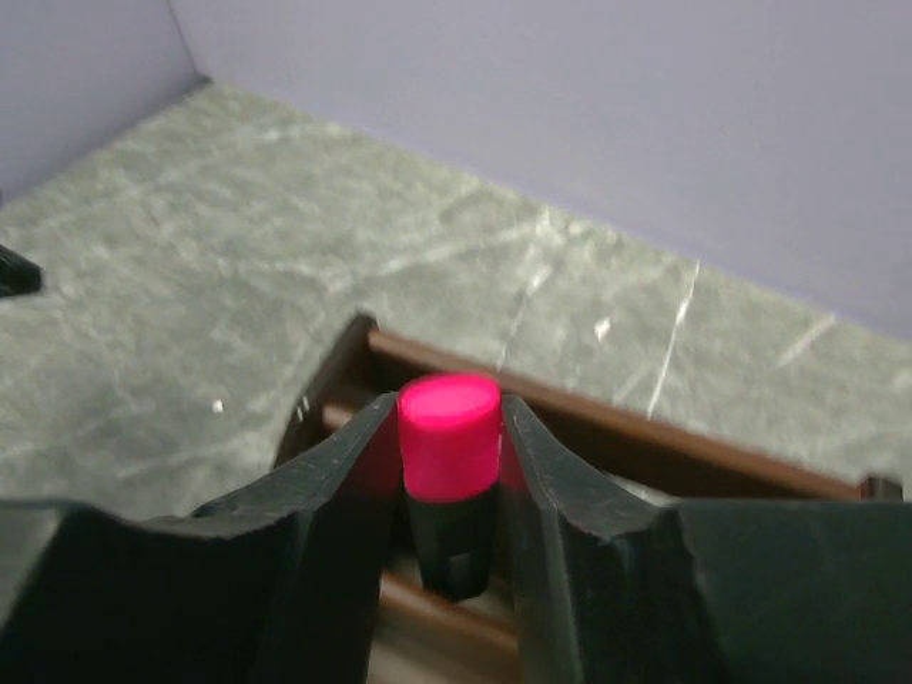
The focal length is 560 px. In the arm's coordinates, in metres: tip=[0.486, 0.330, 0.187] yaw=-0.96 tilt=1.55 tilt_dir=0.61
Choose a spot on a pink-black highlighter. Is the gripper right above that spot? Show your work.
Pink-black highlighter: at (449, 472)
Spot straight below the gripper: (446, 408)
Offset right in the picture ≈ 0.001 m
Offset up in the picture ≈ -0.021 m
Picture right, in the arm's axes = (cos(yaw), sin(yaw)) = (cos(-0.96), sin(-0.96)) = (0.574, -0.819)
Picture up, in the arm's axes = (-sin(yaw), cos(yaw)) = (0.819, 0.574)
Move = offset right * picture right + offset up * picture up = 0.001 * (0.574, -0.819) + (-0.021) * (0.819, 0.574) = (-0.017, -0.013) m
Target = tip + move = (0.486, 0.330) + (-0.017, -0.013) = (0.469, 0.317) m
Distance to move = sqrt((-0.017)^2 + (-0.013)^2) = 0.021 m
Lined up (within 0.02 m)? 0.021 >= 0.02, so no
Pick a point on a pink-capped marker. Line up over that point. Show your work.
Pink-capped marker: at (449, 429)
Spot straight below the gripper: (446, 408)
Offset right in the picture ≈ 0.002 m
Offset up in the picture ≈ -0.014 m
Picture right, in the arm's axes = (cos(yaw), sin(yaw)) = (cos(-0.96), sin(-0.96)) = (0.574, -0.819)
Picture up, in the arm's axes = (-sin(yaw), cos(yaw)) = (0.819, 0.574)
Move = offset right * picture right + offset up * picture up = 0.002 * (0.574, -0.819) + (-0.014) * (0.819, 0.574) = (-0.010, -0.010) m
Target = tip + move = (0.486, 0.330) + (-0.010, -0.010) = (0.476, 0.320) m
Distance to move = sqrt((-0.010)^2 + (-0.010)^2) = 0.014 m
Lined up before the move (within 0.02 m)? 0.014 < 0.02, so yes
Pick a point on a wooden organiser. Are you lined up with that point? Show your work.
Wooden organiser: at (613, 419)
Spot straight below the gripper: (446, 408)
Offset right in the picture ≈ 0.051 m
Offset up in the picture ≈ 0.018 m
Picture right, in the arm's axes = (cos(yaw), sin(yaw)) = (cos(-0.96), sin(-0.96)) = (0.574, -0.819)
Picture up, in the arm's axes = (-sin(yaw), cos(yaw)) = (0.819, 0.574)
Move = offset right * picture right + offset up * picture up = 0.051 * (0.574, -0.819) + 0.018 * (0.819, 0.574) = (0.044, -0.031) m
Target = tip + move = (0.486, 0.330) + (0.044, -0.031) = (0.530, 0.299) m
Distance to move = sqrt(0.044^2 + (-0.031)^2) = 0.054 m
Lined up (within 0.02 m)? 0.054 >= 0.02, so no
